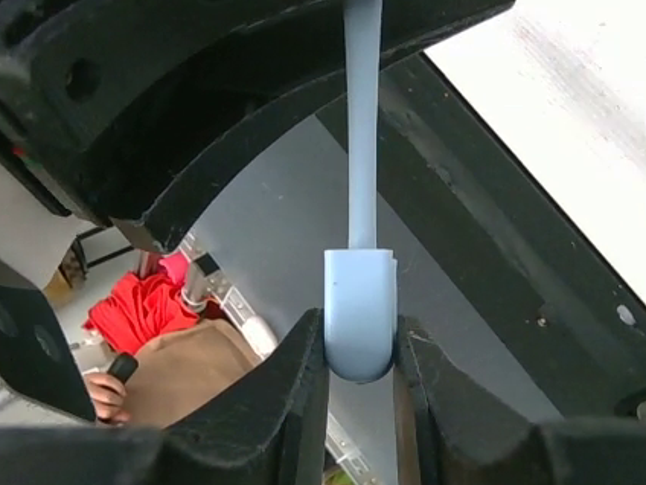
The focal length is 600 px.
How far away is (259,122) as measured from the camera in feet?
0.51

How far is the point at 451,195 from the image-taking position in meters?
0.48

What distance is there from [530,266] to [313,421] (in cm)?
40.0

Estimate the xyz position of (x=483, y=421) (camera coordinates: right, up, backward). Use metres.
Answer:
(0.021, -0.024, -0.077)

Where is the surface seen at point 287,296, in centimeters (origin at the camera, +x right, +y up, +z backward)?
(-4.4, -6.9, -77.3)

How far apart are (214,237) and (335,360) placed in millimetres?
753

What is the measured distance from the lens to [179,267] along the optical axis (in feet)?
3.25

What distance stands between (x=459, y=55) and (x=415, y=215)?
15.1 cm

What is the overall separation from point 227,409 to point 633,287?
0.38 metres

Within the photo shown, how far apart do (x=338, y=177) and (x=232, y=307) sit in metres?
0.40

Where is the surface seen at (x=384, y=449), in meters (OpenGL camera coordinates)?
(0.079, -0.263, -0.755)

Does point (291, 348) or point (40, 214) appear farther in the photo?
point (40, 214)

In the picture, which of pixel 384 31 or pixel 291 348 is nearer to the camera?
pixel 291 348

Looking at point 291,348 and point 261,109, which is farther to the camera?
point 261,109

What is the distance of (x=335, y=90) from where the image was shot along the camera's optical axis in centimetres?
16.0

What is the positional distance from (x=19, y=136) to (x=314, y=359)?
0.233 feet

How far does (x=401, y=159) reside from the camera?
0.50m

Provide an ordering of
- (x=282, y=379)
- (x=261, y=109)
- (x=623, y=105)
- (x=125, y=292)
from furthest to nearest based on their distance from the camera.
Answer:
(x=125, y=292)
(x=623, y=105)
(x=261, y=109)
(x=282, y=379)

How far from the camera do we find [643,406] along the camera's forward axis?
416 millimetres

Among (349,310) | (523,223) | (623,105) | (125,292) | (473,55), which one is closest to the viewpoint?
(349,310)

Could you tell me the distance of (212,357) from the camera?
1.04m

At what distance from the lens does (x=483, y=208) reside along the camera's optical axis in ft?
1.50

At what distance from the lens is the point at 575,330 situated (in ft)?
1.45
